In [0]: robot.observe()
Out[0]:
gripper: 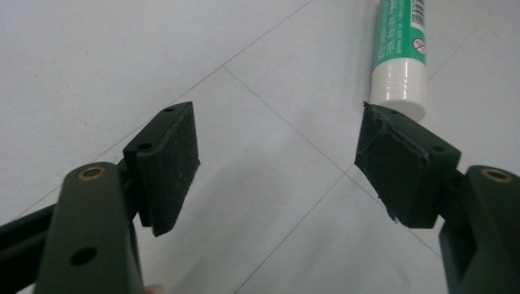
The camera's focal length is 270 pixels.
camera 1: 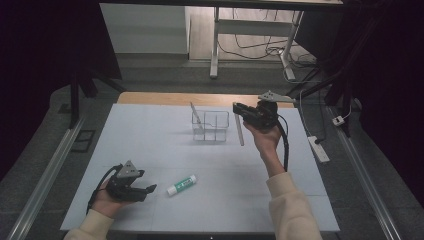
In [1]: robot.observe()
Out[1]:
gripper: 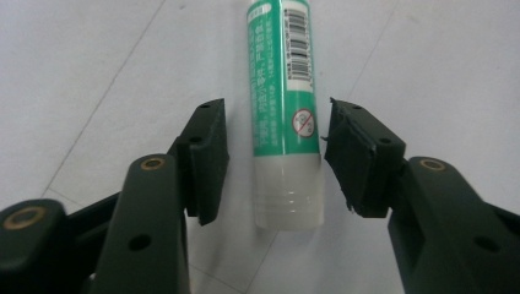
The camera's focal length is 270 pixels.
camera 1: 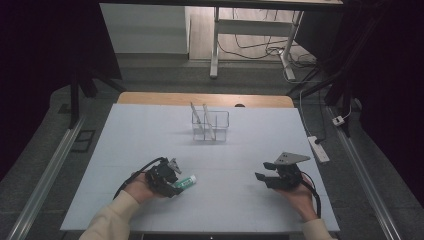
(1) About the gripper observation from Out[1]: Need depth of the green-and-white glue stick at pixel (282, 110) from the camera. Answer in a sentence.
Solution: It's 0.091 m away.
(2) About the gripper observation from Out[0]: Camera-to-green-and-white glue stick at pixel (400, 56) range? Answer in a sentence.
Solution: The camera is 0.133 m from the green-and-white glue stick at pixel (400, 56).
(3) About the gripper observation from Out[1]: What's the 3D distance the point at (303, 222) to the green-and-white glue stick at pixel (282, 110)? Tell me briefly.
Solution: Around 0.039 m.
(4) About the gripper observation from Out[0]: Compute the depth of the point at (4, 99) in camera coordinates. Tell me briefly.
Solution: Somewhere near 0.146 m.
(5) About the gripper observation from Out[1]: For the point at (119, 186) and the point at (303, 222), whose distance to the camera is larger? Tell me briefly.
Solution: The point at (119, 186), by depth.
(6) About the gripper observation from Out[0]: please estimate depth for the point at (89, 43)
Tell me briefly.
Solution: About 0.163 m from the camera.
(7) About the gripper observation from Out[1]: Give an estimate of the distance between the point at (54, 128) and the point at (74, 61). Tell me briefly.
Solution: Around 0.029 m.
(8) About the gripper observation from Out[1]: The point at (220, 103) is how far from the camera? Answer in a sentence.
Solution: It's 0.099 m away.
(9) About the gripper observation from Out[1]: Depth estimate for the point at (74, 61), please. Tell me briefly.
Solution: 0.112 m from the camera.
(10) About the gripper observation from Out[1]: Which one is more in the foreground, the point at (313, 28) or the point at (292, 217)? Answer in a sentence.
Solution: The point at (292, 217) is nearer.
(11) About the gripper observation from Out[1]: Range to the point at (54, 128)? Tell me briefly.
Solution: Roughly 0.110 m from the viewpoint.
